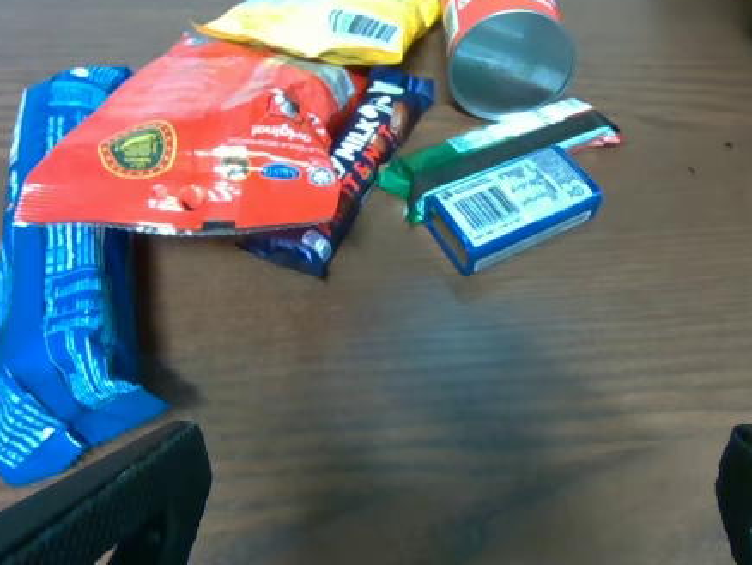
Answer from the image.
| tool tip to the can at (510, 43) | 23.7 centimeters |
| the blue packet at (67, 399) forward separation from the jaw tips along the tool axis | 6.7 centimeters |
| claw alignment to the red snack bag at (198, 155) | 10.1 centimeters left and 1.3 centimeters up |
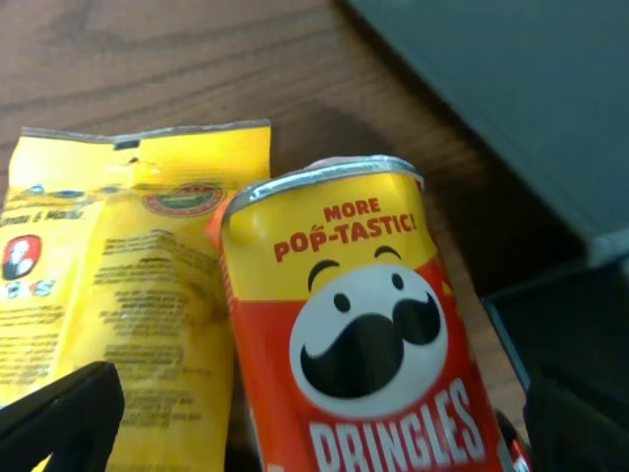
| tool tip to the can at (367, 397) | 1.2 centimeters |
